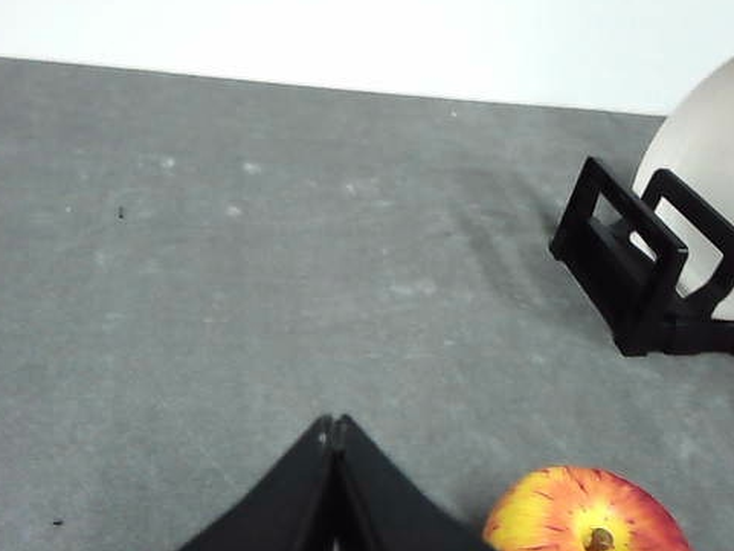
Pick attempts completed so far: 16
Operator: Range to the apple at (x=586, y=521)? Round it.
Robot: It's 25 centimetres away.
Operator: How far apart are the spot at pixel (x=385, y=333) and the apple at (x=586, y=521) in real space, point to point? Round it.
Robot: Close to 19 centimetres.
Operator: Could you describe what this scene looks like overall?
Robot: A grey, slightly marked surface fills most of the view, with a plain white area behind it. A red and yellow apple sits at the bottom right, and a black rack holding a pale round item stands at the right edge. The dark tips of a gripper poke in from the bottom.
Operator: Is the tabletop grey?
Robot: Yes, it is.
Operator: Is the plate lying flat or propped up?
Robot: Propped up in a holder.
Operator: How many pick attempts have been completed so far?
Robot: 16 pick attempts
